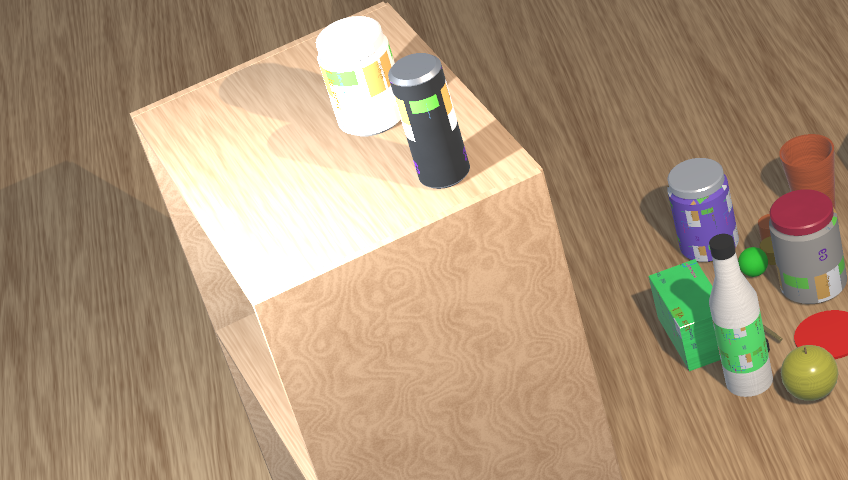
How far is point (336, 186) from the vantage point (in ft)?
7.519

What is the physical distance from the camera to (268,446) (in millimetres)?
2796

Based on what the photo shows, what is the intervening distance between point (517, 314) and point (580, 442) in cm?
20.3

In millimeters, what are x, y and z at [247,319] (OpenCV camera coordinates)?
(-210, 95, 2679)

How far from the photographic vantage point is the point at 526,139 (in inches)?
133.99

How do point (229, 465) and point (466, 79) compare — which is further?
point (466, 79)

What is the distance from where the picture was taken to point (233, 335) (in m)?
2.662

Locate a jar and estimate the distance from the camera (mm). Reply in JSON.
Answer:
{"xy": [700, 206], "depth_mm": 3010}

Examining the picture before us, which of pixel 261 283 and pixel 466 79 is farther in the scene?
pixel 466 79

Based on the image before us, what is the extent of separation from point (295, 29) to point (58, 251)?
61.7cm

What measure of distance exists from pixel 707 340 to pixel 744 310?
0.134 metres

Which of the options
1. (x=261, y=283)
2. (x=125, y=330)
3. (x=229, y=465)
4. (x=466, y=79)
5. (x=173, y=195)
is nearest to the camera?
(x=261, y=283)

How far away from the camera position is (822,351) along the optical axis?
109.99 inches

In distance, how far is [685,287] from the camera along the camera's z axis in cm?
292.7

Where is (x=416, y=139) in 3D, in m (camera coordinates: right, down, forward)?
(-0.007, -0.099, 2.208)

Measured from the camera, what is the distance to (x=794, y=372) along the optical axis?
9.133ft

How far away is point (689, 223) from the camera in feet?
9.955

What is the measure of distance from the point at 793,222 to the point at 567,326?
2.124ft
